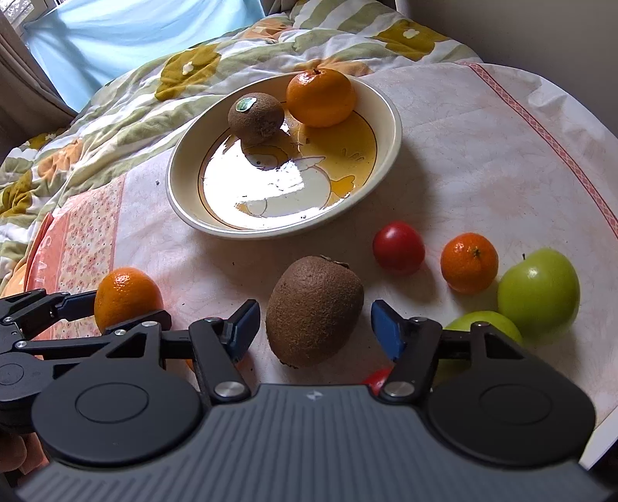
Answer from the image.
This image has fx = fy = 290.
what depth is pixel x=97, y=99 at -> Roughly 89.9 cm.
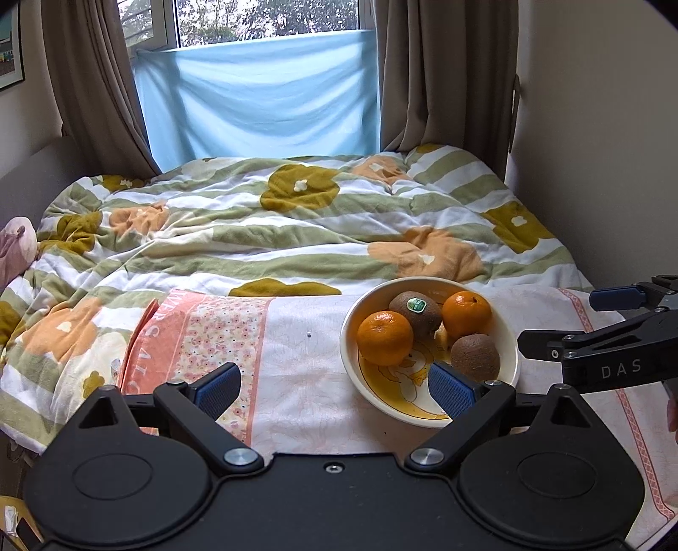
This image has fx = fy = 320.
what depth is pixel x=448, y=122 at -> Roughly 107.5 cm.
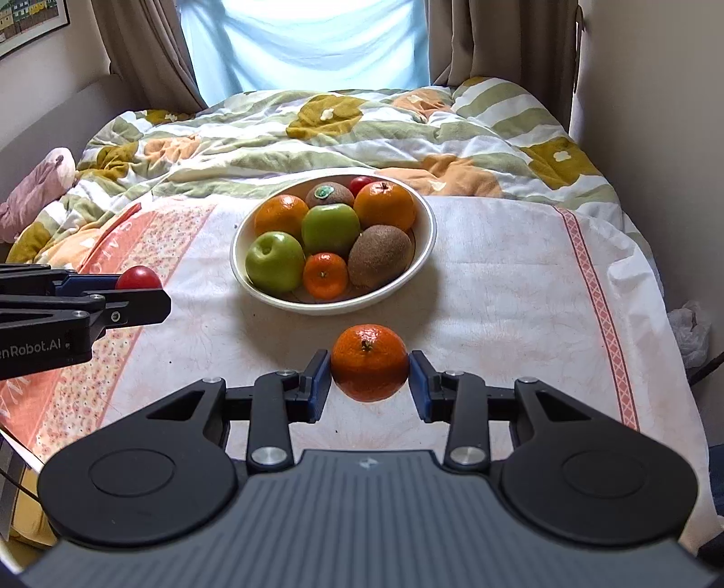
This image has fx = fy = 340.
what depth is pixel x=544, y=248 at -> Roughly 32.2 cm.
